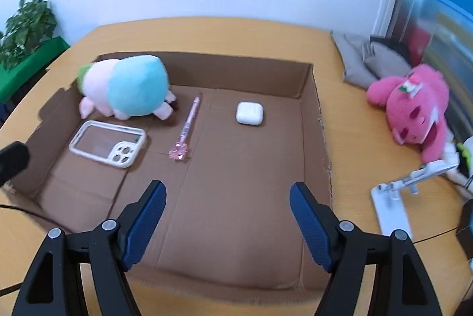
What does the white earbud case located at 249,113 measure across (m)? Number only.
0.046

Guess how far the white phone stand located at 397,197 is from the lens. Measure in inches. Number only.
9.2

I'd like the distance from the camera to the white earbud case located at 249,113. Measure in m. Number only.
0.335

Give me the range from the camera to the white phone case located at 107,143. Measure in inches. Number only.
12.1

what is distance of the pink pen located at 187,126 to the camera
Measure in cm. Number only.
33.0

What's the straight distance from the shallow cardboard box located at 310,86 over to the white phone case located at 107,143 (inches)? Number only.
14.0

